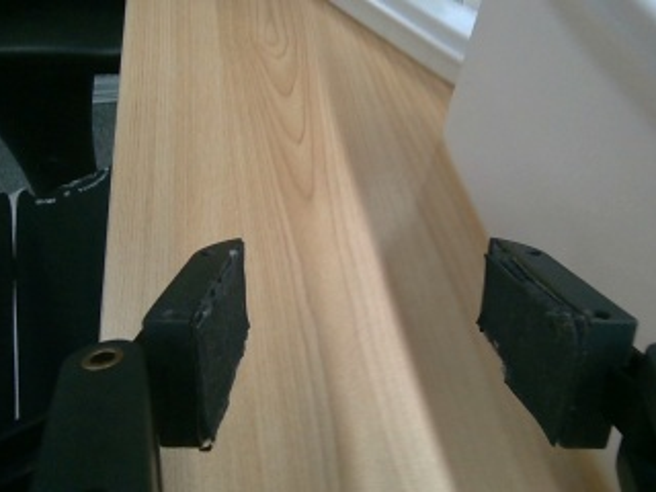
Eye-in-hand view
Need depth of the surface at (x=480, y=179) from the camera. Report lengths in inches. I'd estimate 8.8 in.
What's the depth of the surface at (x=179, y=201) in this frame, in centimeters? That's 22.5 cm.
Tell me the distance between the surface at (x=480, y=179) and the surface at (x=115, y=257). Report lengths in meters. Roughly 0.180 m in a straight line.
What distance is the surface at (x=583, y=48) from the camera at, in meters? The depth is 0.150 m.
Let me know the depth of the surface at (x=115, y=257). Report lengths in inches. Approximately 8.2 in.
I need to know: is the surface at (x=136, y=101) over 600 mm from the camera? no
